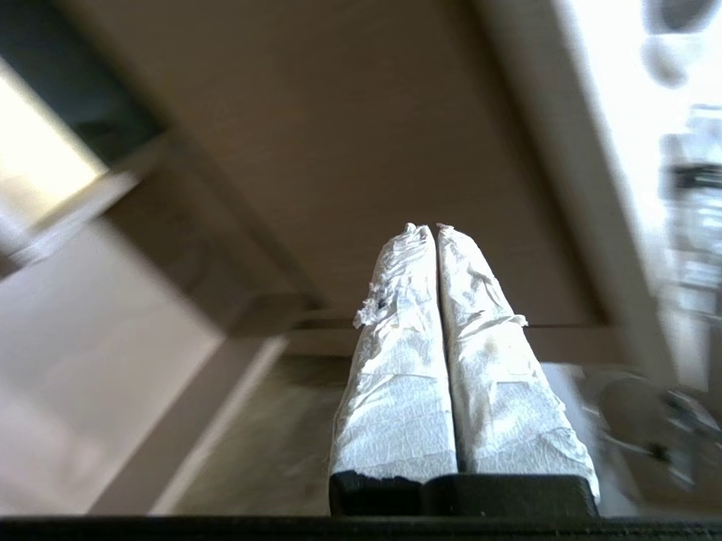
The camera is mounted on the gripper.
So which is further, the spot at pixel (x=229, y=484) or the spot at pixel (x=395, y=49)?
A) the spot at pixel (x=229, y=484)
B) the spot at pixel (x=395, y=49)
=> A
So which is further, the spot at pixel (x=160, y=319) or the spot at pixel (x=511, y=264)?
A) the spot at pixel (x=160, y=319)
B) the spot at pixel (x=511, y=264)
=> A
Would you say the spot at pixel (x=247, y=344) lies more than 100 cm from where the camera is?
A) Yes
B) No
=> B
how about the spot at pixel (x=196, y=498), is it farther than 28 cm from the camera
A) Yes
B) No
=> A
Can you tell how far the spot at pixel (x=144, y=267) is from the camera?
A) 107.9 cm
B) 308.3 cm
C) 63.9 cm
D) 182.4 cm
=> C
